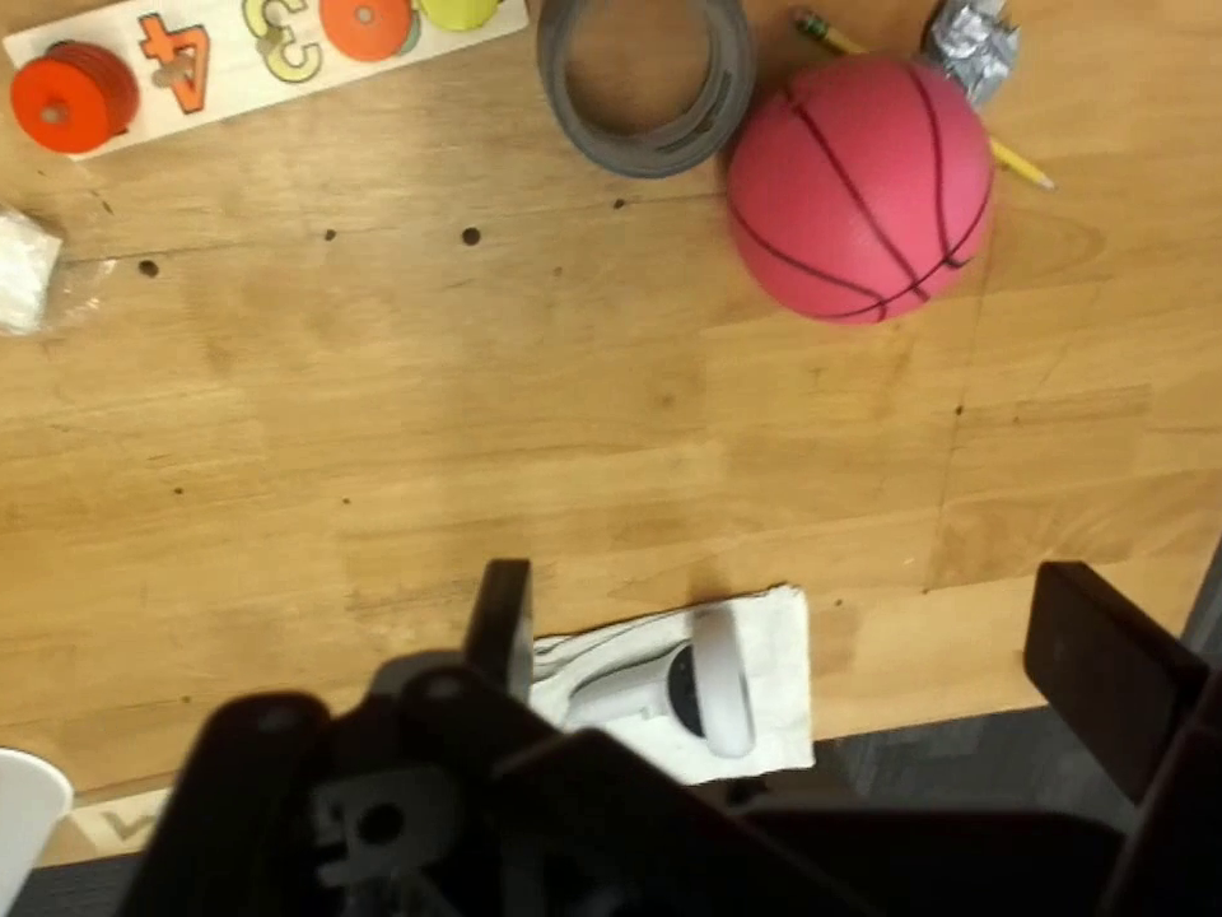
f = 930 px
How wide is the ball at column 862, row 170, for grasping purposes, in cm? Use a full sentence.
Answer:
The ball at column 862, row 170 has a width of 11.1 centimeters.
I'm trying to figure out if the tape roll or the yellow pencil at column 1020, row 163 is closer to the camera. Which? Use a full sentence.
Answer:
Looking at the tape roll and the yellow pencil at column 1020, row 163, what sits nearer the lens is the tape roll.
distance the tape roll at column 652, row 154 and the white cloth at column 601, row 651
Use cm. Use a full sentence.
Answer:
Between the tape roll at column 652, row 154 and the white cloth at column 601, row 651, the distance is 34.8 centimeters.
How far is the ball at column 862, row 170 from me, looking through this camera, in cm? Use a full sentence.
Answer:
The range from the camera to the ball at column 862, row 170 is 38.0 centimeters.
